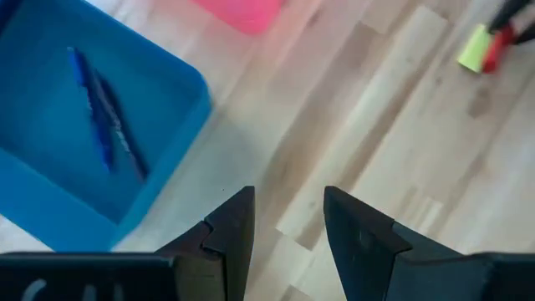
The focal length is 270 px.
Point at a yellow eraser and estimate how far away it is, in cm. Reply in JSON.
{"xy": [472, 54], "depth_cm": 27.9}
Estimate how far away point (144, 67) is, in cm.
28.8
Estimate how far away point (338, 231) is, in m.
0.09
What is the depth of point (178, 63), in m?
0.24
